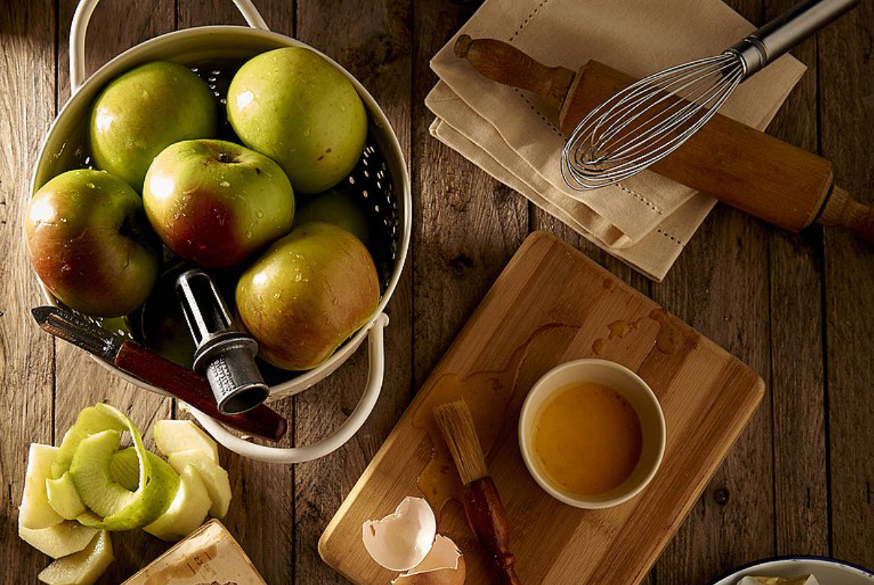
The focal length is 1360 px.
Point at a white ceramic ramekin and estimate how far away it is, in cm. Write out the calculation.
Pixel: (629, 394)
Opposite edges: (547, 373), (649, 481)
Apparent size = √((649 − 547)² + (481 − 373)²) = 149 px
Actual size ≈ 9.0 cm
Depth = focal length × actual size / apparent size = 1360 × 9.0 / 149 = 82.1 cm
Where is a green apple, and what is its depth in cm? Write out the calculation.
Pixel: (216, 201)
Opposite edges: (142, 190), (292, 213)
Apparent size = √((292 − 142)² + (213 − 190)²) = 152 px
Actual size ≈ 7.7 cm
Depth = focal length × actual size / apparent size = 1360 × 7.7 / 152 = 68.9 cm
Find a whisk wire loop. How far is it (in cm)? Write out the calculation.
Pixel: (647, 121)
Opposite edges: (563, 176), (741, 59)
Apparent size = √((741 − 563)² + (176 − 59)²) = 213 px
Actual size ≈ 13.1 cm
Depth = focal length × actual size / apparent size = 1360 × 13.1 / 213 = 83.6 cm
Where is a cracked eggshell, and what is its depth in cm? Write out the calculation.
Pixel: (401, 535)
Opposite edges: (372, 558), (433, 511)
Apparent size = √((433 − 372)² + (558 − 511)²) = 77 px
Actual size ≈ 4.5 cm
Depth = focal length × actual size / apparent size = 1360 × 4.5 / 77 = 79.5 cm
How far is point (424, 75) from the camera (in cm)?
88.8
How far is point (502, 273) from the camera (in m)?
0.861
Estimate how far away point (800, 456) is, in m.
0.878
